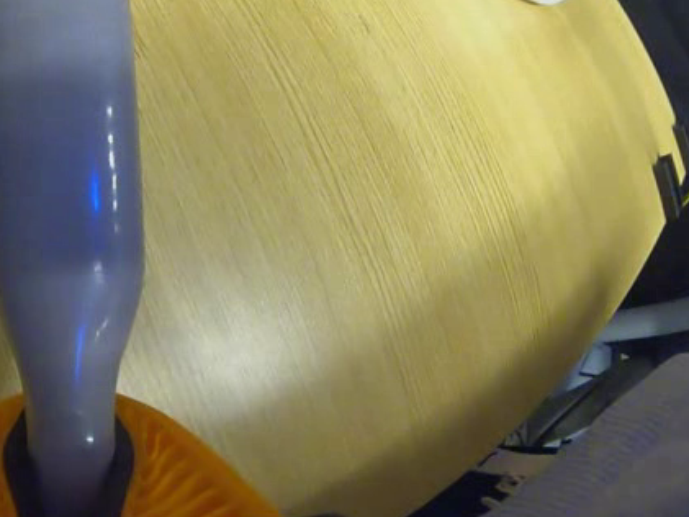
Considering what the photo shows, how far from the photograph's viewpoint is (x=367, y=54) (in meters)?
0.28

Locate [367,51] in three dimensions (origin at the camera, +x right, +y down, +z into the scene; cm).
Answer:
(2.1, -12.5, 27.6)

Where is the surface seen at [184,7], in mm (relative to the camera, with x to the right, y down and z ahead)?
(-67, -135, 214)

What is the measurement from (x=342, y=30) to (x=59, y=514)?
277 mm

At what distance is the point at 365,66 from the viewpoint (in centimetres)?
27.3

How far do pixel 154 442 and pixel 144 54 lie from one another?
0.18 m

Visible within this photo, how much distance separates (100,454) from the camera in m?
0.10

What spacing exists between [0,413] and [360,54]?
256 millimetres

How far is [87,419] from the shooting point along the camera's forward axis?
9.9cm

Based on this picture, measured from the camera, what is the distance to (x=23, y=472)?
9.2 centimetres

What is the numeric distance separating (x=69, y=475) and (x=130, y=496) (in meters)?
0.02

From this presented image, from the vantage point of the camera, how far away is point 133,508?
91mm

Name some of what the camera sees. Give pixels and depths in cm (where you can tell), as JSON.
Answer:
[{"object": "broom", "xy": [63, 143]}, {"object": "bare desktop", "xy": [331, 110], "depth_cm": 25.5}]

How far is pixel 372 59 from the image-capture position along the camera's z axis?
27.7cm

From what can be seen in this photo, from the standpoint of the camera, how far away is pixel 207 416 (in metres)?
0.21
